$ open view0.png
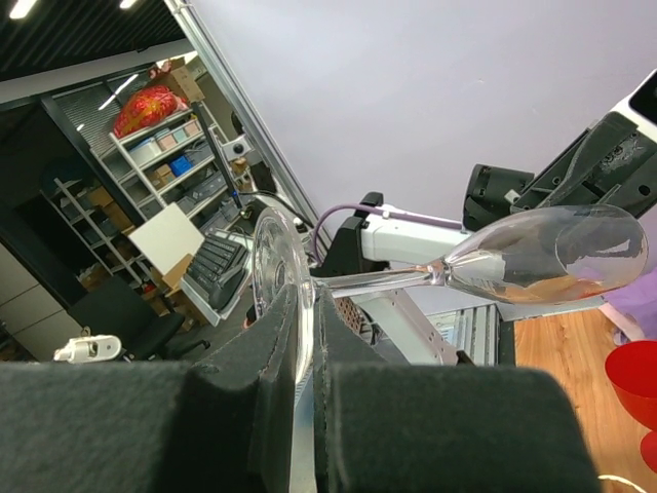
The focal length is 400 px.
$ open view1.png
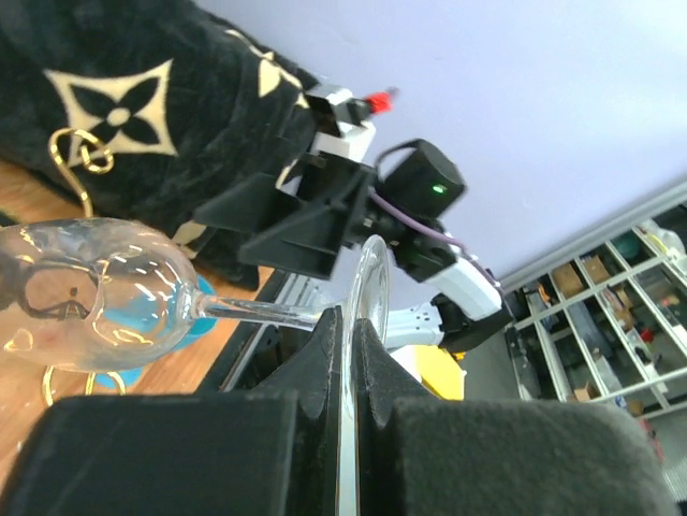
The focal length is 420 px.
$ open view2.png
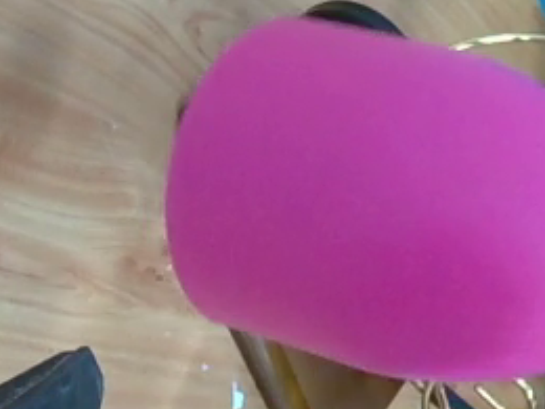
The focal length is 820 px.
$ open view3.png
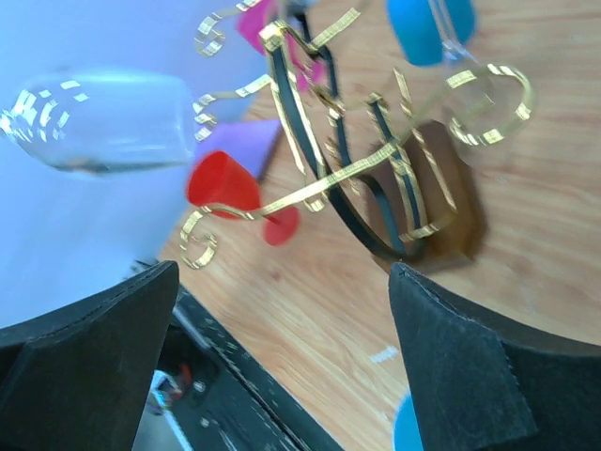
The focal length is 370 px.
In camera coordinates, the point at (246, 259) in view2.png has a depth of 0.19 m.
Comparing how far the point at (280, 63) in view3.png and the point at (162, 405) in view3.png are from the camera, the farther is the point at (162, 405) in view3.png.
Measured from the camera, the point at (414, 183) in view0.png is 0.82 m away.
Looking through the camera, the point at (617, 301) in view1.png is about 4.69 m away.
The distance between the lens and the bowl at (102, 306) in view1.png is 0.16 m.
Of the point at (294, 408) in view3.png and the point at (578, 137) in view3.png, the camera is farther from the point at (294, 408) in view3.png.
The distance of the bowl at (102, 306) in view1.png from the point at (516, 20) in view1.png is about 0.76 m.
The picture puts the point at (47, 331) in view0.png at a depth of 3.39 m.
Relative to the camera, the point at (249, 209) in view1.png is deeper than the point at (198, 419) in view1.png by 0.38 m.
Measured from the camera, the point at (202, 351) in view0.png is 3.28 m away.
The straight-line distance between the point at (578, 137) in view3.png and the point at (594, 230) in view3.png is 0.11 m.
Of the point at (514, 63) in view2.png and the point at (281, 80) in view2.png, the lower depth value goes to the point at (281, 80) in view2.png.
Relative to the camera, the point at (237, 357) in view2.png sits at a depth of 0.38 m.
